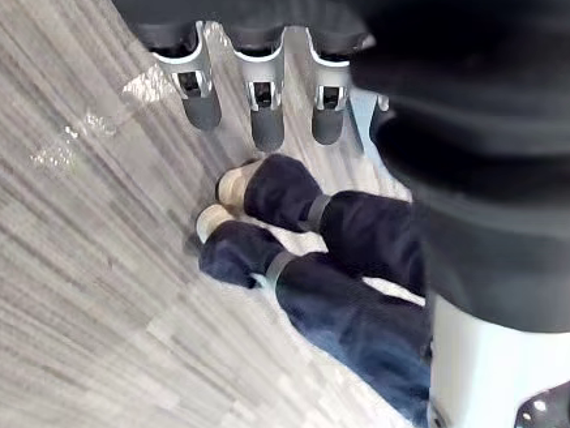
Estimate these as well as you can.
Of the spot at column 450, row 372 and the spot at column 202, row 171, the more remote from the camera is the spot at column 202, row 171.
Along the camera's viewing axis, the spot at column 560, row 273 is 8.4 cm out.
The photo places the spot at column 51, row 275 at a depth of 65.8 cm.
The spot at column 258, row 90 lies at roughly 15.5 cm from the camera.
